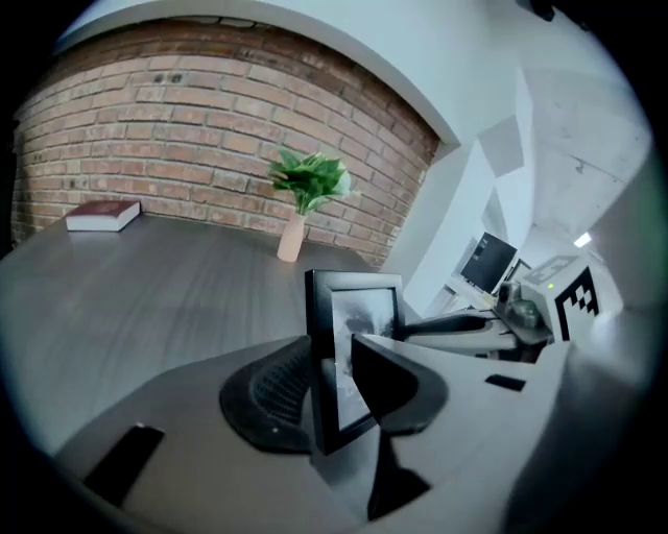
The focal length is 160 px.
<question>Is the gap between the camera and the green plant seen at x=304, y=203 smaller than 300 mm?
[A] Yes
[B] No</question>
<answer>B</answer>
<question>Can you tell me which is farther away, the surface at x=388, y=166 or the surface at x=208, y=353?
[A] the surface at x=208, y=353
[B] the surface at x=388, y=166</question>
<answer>B</answer>
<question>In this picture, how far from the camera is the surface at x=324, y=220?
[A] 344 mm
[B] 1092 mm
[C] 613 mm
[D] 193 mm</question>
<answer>C</answer>
